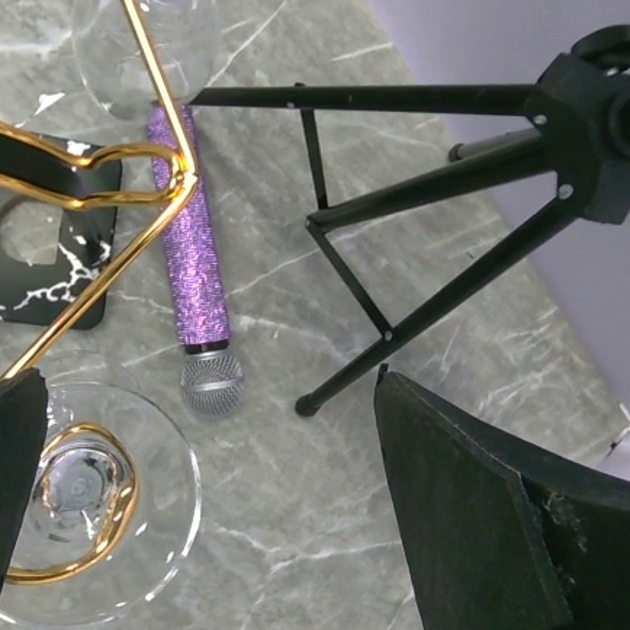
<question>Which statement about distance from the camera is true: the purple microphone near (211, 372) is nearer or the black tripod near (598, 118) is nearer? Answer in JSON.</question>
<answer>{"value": "the black tripod is nearer"}</answer>
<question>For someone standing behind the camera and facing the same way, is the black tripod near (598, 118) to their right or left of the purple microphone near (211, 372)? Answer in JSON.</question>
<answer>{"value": "right"}</answer>
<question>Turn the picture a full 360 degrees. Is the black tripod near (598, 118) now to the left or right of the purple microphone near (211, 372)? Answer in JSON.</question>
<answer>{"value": "right"}</answer>
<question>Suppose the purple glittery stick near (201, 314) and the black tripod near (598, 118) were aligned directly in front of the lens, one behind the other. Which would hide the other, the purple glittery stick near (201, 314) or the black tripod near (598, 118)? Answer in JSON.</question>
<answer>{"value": "the black tripod"}</answer>
